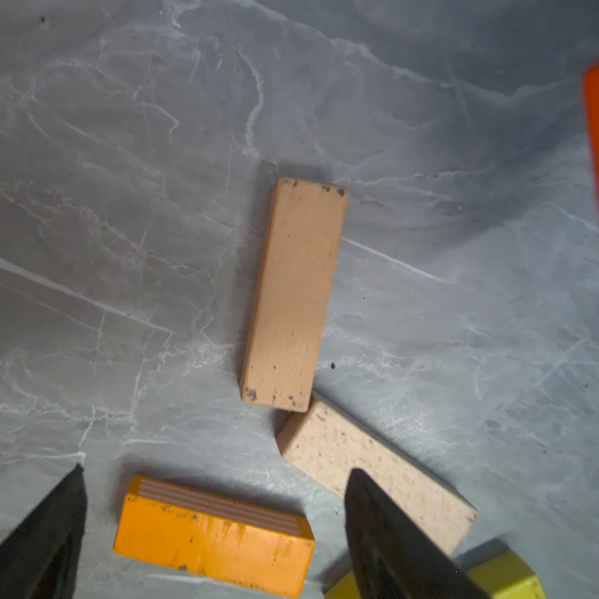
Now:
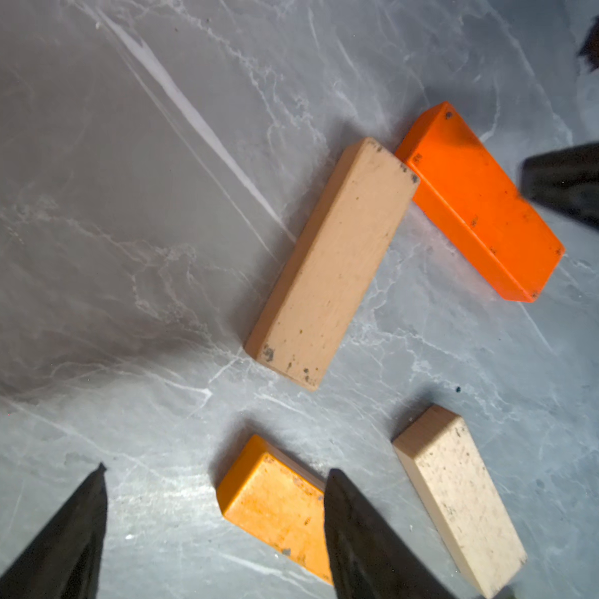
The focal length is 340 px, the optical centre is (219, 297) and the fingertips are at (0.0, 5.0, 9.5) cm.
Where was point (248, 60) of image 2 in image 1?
out of view
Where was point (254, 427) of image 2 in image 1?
[133, 467]
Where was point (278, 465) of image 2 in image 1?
[142, 501]
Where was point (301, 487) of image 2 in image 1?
[172, 512]
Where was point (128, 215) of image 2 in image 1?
out of view
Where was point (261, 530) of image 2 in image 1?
[152, 555]
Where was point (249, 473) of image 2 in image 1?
[121, 513]
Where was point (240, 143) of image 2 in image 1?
[21, 252]
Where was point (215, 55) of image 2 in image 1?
out of view
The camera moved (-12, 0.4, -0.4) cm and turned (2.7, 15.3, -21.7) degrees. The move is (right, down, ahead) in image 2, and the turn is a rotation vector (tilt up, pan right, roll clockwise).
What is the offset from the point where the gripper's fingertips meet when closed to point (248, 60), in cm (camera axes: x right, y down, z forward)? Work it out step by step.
In image 1: out of view, so can't triangulate
Estimated depth ≈ 12.7 cm
Right of the camera ≈ 1.1 cm
Down from the camera ≈ -8.3 cm
From the fingertips = (right, down, depth) - fingertips = (1.1, -8.3, 12.7) - (0.0, 5.0, 9.5) = (1.1, -13.3, 3.2) cm
Would the fingertips close on that exact spot? no
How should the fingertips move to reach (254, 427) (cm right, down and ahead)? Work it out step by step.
In image 1: (133, 467)
Lens distortion: small
Without the rotation = (133, 467) rotated by (-2.7, -15.3, 21.7) degrees = (-49, 443)
Disparity in x = -49 - 254 = -303 px
Pixels from centre = -49 - 219 = -268 px
Depth = (focal length * move right - pixels from centre * move ahead) / disparity = (340 * (-12) - (-268) * (-0.4)) / (-303) = (-4080 - 107.2) / (-303) = -4187.2 / (-303) = 13.8 cm
Right of the camera ≈ 1.5 cm
Down from the camera ≈ 4.9 cm
From the fingertips = (right, down, depth) - fingertips = (1.5, 4.9, 13.8) - (0.0, 5.0, 9.5) = (1.5, -0.1, 4.3) cm
Would the fingertips close on that exact spot? no
